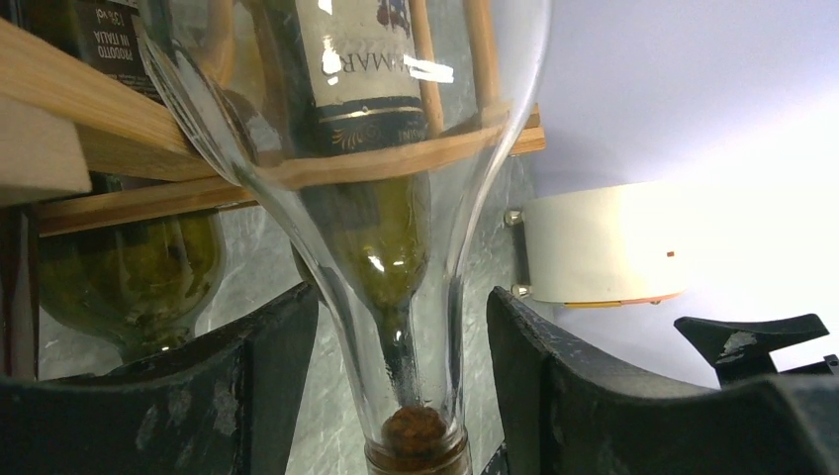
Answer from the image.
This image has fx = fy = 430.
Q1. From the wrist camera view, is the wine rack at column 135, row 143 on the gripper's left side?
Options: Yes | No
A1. Yes

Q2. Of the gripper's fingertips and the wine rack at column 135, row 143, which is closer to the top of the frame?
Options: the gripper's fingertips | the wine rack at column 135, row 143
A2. the wine rack at column 135, row 143

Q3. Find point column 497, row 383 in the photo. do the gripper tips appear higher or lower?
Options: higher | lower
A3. higher

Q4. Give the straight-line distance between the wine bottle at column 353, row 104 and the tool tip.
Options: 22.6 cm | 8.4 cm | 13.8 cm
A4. 8.4 cm

